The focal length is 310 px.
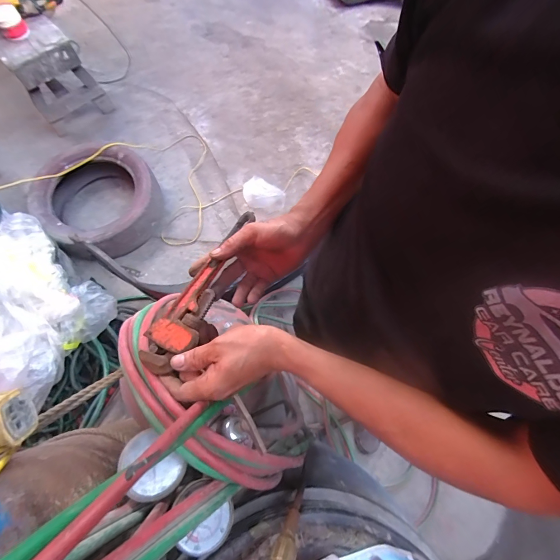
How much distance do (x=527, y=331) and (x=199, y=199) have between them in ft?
5.032

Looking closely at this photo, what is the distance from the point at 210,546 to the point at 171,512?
0.098 metres

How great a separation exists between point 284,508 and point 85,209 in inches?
62.51

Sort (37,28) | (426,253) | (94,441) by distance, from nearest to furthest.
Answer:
(426,253) → (94,441) → (37,28)

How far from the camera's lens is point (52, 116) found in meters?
1.563

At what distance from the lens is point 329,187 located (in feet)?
1.369

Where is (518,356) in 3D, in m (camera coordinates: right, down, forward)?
(0.151, 0.049, 0.199)

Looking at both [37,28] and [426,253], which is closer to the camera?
[426,253]

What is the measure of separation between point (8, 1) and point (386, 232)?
1.994m

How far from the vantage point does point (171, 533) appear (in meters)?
0.261

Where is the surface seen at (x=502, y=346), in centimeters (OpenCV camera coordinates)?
(14.6, 4.3, 20.5)

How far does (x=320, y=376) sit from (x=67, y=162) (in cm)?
158.0

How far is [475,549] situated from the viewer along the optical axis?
49.48 inches

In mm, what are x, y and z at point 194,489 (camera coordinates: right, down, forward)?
(-95, 234, 349)

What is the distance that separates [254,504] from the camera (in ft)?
1.296

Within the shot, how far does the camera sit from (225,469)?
0.344 metres

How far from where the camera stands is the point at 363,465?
1150 mm

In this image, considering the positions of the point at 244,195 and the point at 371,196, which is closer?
the point at 371,196

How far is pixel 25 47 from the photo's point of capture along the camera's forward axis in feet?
4.450

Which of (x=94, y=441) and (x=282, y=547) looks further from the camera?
(x=94, y=441)

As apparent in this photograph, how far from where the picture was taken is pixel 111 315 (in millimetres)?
1173

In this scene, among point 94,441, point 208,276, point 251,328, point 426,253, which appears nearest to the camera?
point 426,253

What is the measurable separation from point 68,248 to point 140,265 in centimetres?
28.3
